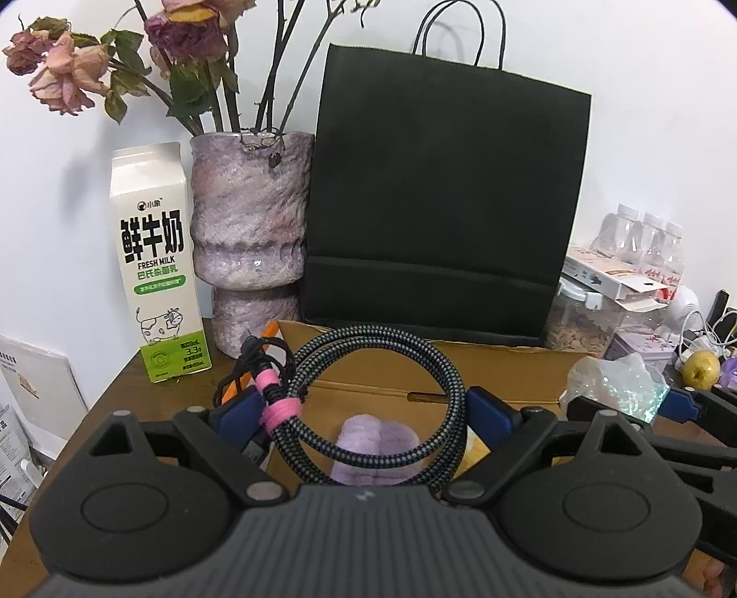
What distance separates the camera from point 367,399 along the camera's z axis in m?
0.322

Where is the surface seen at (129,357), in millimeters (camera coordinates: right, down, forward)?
(-419, 90, 498)

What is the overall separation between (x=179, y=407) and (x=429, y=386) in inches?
9.51

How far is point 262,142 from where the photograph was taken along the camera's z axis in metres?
0.249

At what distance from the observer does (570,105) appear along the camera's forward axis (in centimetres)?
22.8

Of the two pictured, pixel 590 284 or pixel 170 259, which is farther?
pixel 590 284

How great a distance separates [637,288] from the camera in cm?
26.7

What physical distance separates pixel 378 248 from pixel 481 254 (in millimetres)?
95

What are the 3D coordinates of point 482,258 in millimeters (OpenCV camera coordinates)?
(108, -45, 304)

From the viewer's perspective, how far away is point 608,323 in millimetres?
336

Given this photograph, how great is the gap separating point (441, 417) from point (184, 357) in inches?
10.29

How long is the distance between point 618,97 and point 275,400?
53.1 cm

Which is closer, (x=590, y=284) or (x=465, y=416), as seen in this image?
(x=465, y=416)

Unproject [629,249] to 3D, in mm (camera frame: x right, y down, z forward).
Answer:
(386, -84, 389)

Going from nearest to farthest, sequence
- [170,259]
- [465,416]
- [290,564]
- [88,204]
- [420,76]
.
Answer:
[290,564] < [465,416] < [420,76] < [170,259] < [88,204]

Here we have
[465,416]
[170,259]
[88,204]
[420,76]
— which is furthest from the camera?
[88,204]

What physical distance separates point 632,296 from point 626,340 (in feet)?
0.321

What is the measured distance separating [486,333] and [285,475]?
233 millimetres

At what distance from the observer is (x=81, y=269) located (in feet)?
1.395

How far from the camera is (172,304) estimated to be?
28.5 centimetres

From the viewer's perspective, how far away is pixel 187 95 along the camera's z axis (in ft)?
0.751

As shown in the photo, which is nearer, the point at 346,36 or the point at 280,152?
the point at 280,152

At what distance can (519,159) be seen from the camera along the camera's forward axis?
0.856 feet
